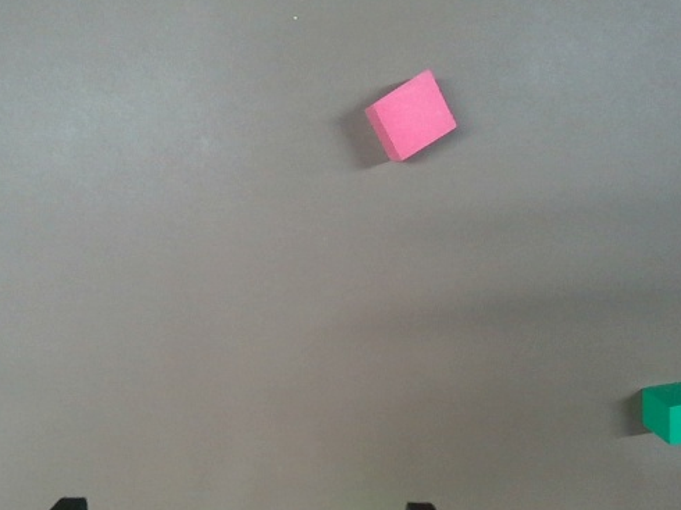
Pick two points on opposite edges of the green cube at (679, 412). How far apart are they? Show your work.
True span ≈ 7.3 cm
Edge pixels: (679, 382), (679, 443)
Span in pixels = 443 - 382 = 61 px
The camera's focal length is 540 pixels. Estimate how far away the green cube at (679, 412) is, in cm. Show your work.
Depth = focal length · true span / span in pixels = 540 · 7.3 / 61 = 64.6 cm
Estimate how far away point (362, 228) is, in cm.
59.5
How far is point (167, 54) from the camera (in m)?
0.546
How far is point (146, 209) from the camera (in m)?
0.596
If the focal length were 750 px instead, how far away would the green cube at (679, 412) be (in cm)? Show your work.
Depth = focal length · true span / span in pixels = 750 · 7.3 / 61 = 89.8 cm
